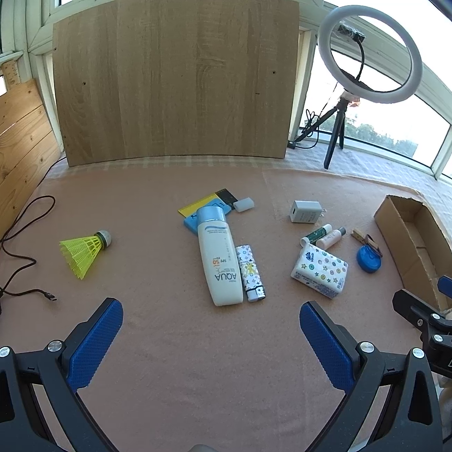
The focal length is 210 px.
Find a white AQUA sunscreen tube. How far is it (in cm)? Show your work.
Position in the image: (218, 257)
Edges: (201, 259), (235, 251)
Span in the image = √((235 − 201)² + (259 − 251)²) = 35 px
Actual span ≈ 4.5 cm
Depth = focal length × actual span / span in the image = 210 × 4.5 / 35 = 27.0 cm
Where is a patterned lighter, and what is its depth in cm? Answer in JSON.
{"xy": [250, 273], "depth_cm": 27.4}
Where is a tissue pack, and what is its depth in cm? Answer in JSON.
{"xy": [319, 270], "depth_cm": 25.6}
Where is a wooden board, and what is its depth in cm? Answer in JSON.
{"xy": [172, 80], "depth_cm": 34.8}
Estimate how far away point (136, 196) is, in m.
0.38
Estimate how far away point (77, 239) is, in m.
0.26
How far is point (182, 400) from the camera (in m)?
0.18
